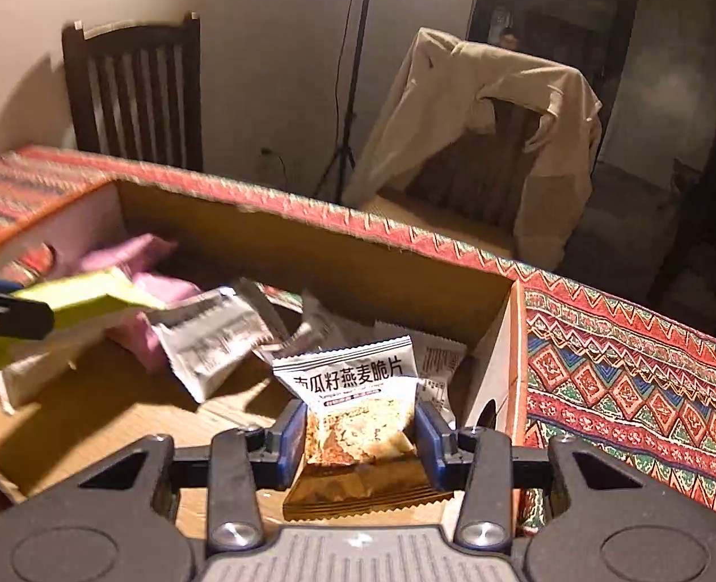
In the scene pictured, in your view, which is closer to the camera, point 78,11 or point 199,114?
point 78,11

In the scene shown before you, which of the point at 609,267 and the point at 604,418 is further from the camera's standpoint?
the point at 609,267

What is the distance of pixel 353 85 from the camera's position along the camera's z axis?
144.1 cm

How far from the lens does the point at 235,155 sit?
4.241ft

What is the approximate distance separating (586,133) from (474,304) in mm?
808

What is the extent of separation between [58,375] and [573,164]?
1.008 metres

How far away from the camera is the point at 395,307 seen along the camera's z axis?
0.275 m

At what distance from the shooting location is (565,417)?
0.806 feet

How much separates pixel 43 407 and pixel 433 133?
96.3 centimetres

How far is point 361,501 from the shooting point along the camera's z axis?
0.394 feet

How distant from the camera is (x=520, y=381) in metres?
0.169

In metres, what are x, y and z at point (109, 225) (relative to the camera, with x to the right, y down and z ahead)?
(-0.210, -0.057, 0.310)

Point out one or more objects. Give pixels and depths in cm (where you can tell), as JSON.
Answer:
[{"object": "green bar", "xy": [77, 299], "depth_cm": 18.8}, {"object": "white oat-crisp packet", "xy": [355, 401]}]

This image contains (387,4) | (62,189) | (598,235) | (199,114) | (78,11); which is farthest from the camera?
(598,235)

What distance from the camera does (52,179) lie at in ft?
1.508

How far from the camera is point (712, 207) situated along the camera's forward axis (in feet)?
4.402

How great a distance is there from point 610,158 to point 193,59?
1.563 metres

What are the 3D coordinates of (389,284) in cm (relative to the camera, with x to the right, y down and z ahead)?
(2.0, -0.4, 27.0)
